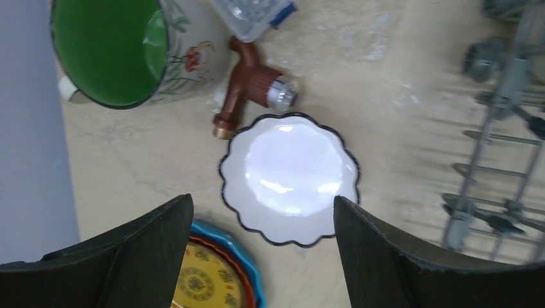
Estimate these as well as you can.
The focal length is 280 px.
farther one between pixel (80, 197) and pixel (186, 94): pixel (80, 197)
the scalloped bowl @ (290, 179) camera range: 30.6 cm
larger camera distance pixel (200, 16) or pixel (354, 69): pixel (354, 69)
